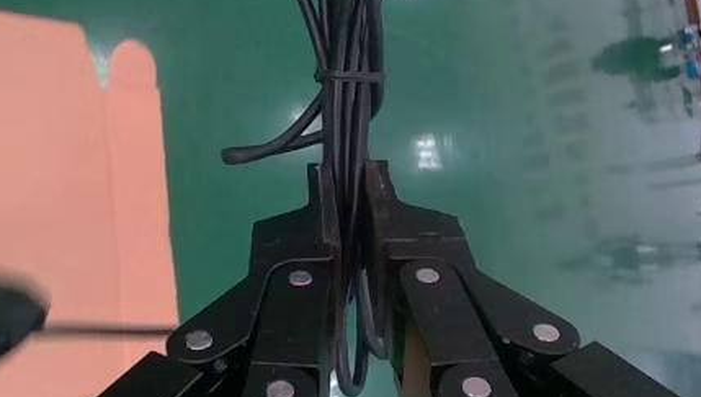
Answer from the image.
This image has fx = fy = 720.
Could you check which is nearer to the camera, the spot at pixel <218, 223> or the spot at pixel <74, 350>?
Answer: The spot at pixel <74, 350>
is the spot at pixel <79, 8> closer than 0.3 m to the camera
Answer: No
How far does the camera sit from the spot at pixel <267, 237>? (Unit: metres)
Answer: 0.132 m
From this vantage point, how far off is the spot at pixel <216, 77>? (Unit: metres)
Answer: 0.779 m
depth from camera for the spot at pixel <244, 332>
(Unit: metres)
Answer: 0.104 m
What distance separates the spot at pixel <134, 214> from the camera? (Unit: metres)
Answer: 0.514 m
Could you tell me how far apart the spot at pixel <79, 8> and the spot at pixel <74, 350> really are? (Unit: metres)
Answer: 0.321 m
